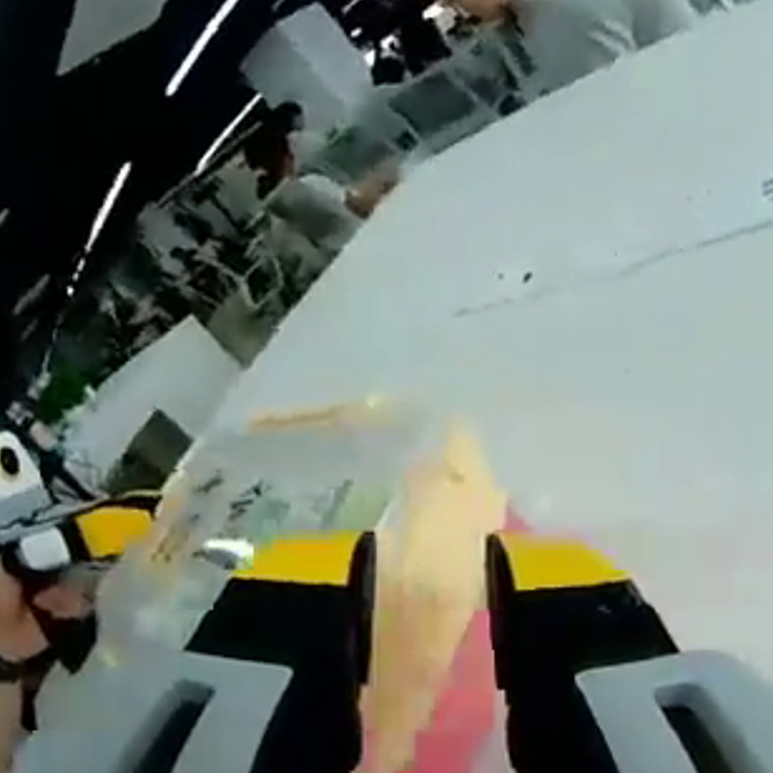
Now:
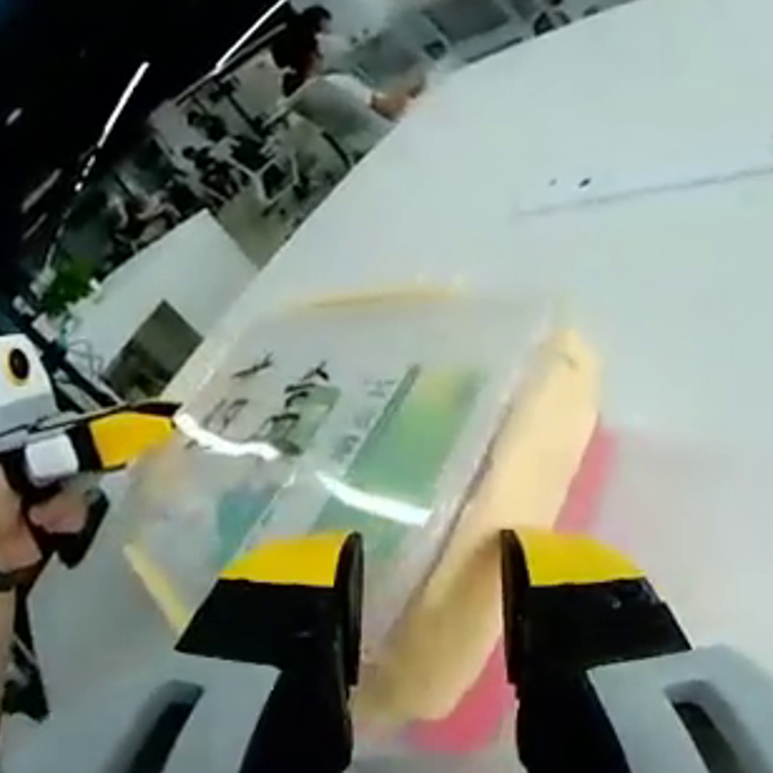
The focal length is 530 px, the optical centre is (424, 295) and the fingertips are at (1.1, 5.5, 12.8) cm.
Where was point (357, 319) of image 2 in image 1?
[293, 438]
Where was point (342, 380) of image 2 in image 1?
[286, 495]
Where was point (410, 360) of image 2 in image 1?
[343, 475]
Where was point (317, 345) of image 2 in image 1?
[259, 462]
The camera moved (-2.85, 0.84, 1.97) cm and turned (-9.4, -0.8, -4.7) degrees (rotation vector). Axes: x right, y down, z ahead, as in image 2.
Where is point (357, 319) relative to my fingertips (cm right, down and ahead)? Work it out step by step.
Same point in image 1: (293, 438)
Lens distortion: too large to triangulate
Depth ≈ 22.0 cm
Right of the camera = (x − centre x) × depth ÷ focal length = (357 − 424) × 22.0 ÷ 530 = -2.8 cm
Down from the camera = (y − centre y) × depth ÷ focal length = (319 − 295) × 22.0 ÷ 530 = 1.0 cm
From the fingertips = (right, down, depth) − fingertips = (-2.8, 1.0, 22.0) − (1.1, 5.5, 12.8) = (-3.9, -4.5, 9.2) cm
Between the fingers? no
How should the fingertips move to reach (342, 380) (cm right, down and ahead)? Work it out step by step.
Same point in image 1: (286, 495)
Lens distortion: too large to triangulate
Depth ≈ 19.3 cm
Right of the camera ≈ -3.1 cm
Down from the camera ≈ 3.2 cm
From the fingertips = (right, down, depth) − fingertips = (-3.1, 3.2, 19.3) − (1.1, 5.5, 12.8) = (-4.2, -2.3, 6.5) cm
Between the fingers? no
